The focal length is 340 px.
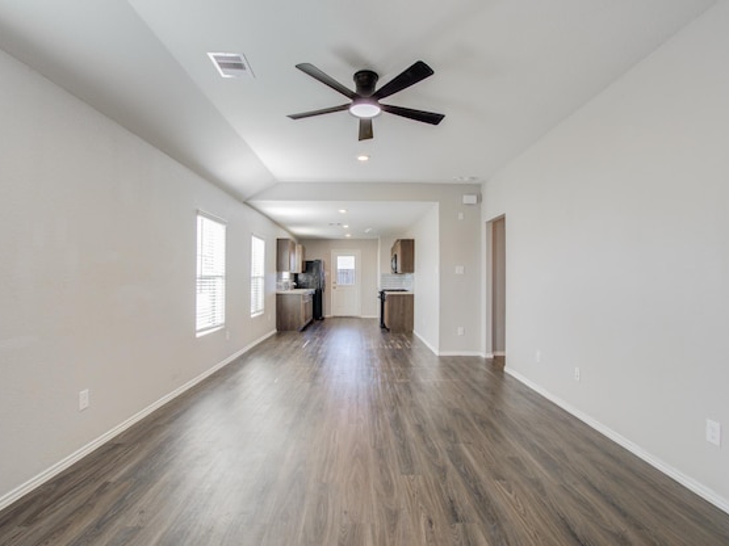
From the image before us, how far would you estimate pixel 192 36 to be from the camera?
208 cm

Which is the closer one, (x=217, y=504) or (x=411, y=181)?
(x=217, y=504)

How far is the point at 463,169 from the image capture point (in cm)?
463

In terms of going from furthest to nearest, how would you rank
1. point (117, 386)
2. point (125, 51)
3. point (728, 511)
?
point (117, 386), point (125, 51), point (728, 511)

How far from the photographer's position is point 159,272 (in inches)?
128

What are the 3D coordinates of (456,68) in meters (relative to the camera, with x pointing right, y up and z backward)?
(0.64, 1.43, -2.39)

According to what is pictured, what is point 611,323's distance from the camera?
2.55m

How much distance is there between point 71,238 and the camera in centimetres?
224

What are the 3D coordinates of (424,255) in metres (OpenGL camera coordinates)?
(1.19, 0.35, -6.69)

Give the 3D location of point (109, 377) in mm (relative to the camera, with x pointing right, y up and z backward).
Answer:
(-1887, -774, -2573)

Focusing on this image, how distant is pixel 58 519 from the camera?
1.71 metres

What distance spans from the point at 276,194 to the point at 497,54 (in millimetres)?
3845

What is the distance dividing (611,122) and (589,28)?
857 millimetres

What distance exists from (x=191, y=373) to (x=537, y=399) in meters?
3.67

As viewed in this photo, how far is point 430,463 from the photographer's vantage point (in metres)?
2.20

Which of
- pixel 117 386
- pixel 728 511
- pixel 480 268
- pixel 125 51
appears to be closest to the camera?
pixel 728 511

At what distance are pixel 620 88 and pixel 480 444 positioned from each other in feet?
9.10

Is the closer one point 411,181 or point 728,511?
point 728,511

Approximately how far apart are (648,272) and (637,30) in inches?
57.8

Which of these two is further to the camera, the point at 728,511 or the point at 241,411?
the point at 241,411

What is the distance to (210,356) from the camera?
4341 mm

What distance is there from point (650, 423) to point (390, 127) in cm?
310

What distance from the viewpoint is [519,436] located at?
8.49ft
